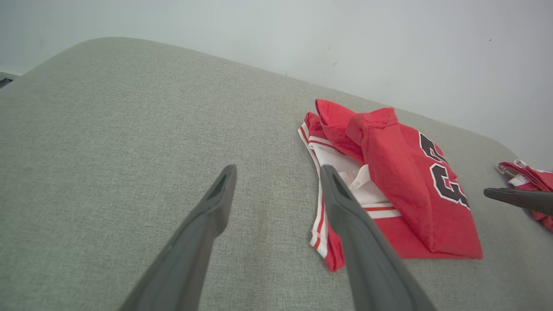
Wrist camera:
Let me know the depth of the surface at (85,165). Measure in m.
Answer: It's about 0.177 m away.
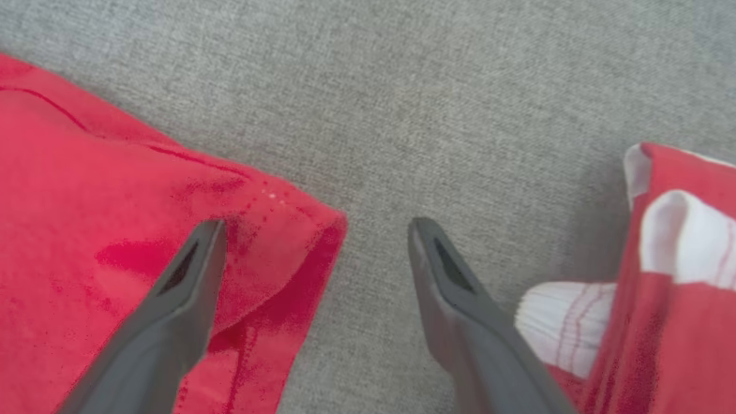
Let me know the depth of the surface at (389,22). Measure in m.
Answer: It's about 0.127 m away.
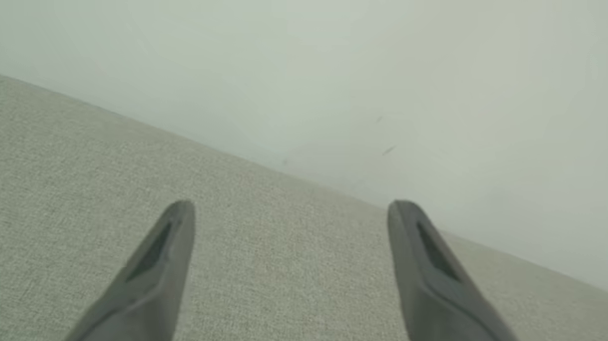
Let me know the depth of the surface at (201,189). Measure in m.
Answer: It's about 0.359 m away.
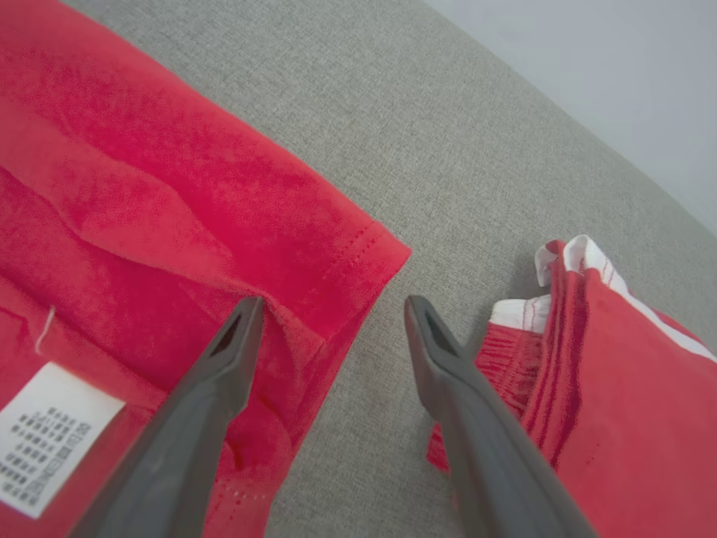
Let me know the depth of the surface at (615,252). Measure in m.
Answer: It's about 0.232 m away.
